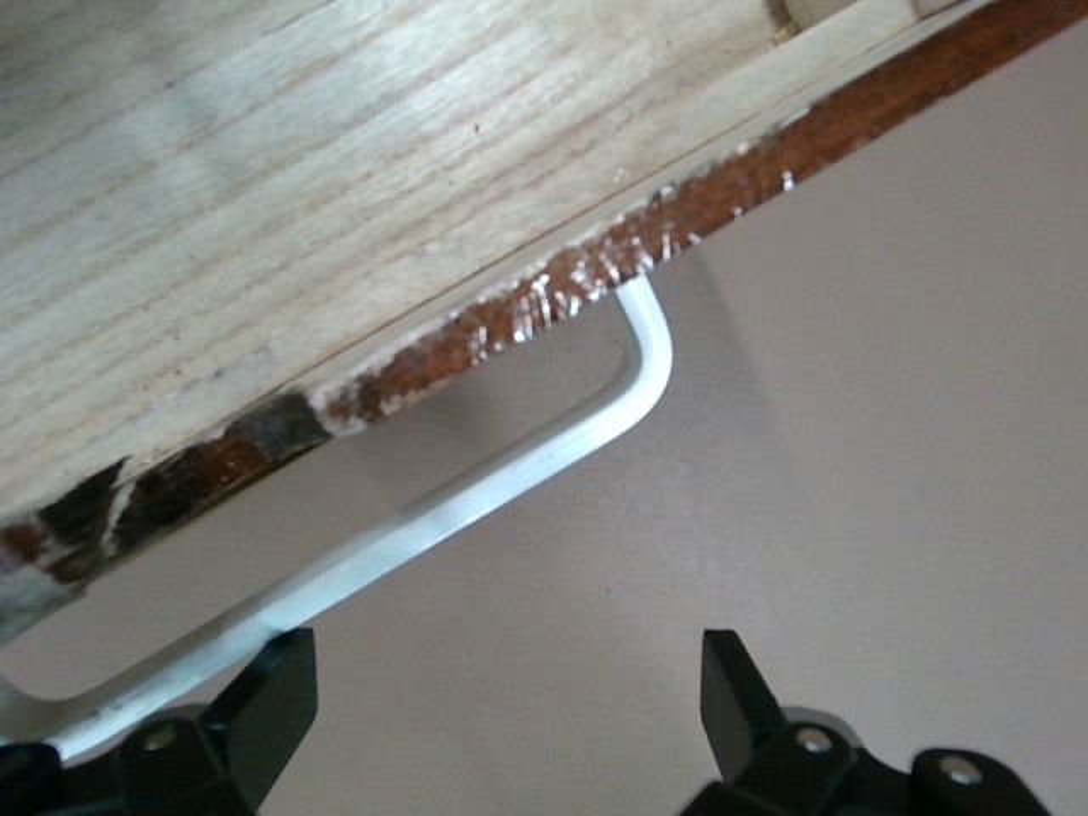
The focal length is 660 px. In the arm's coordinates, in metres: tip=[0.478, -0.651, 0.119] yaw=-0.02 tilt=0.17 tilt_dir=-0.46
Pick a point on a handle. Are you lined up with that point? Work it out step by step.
Handle: at (80, 721)
Spot straight below the gripper: (480, 512)
Gap right in the picture ≈ -0.089 m
Gap up in the picture ≈ 0.005 m (measured parallel to the ground, though from here the point appears below the landing spot)
Picture right, in the arm's axes = (cos(yaw), sin(yaw)) = (cos(-0.02), sin(-0.02)) = (1.000, -0.020)
Picture up, in the arm's axes = (-sin(yaw), cos(yaw)) = (0.020, 1.000)
Move = gap right * picture right + gap up * picture up = -0.089 * (1.000, -0.020) + 0.005 * (0.020, 1.000) = (-0.089, 0.007) m
New position = tip + move = (0.478, -0.651) + (-0.089, 0.007) = (0.389, -0.644) m
Length of the move = sqrt((-0.089)^2 + 0.007^2) = 0.089 m
Lined up (within 0.02 m)? 0.089 >= 0.02, so no
